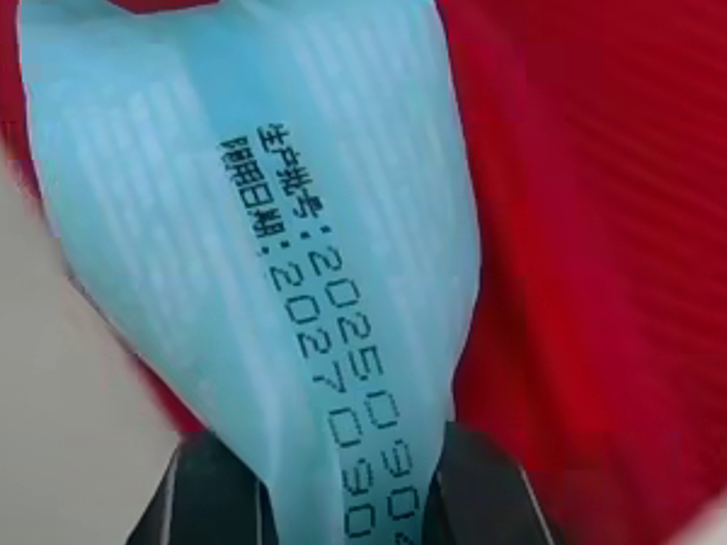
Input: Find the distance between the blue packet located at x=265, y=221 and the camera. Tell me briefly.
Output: The distance from the camera to the blue packet located at x=265, y=221 is 7.9 centimeters.
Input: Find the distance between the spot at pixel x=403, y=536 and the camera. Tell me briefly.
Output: The distance from the camera to the spot at pixel x=403, y=536 is 7.4 centimeters.
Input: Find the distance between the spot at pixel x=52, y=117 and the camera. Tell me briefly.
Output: The distance from the camera to the spot at pixel x=52, y=117 is 8.2 centimeters.
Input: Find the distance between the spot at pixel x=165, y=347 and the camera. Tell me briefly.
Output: The distance from the camera to the spot at pixel x=165, y=347 is 7.5 centimeters.
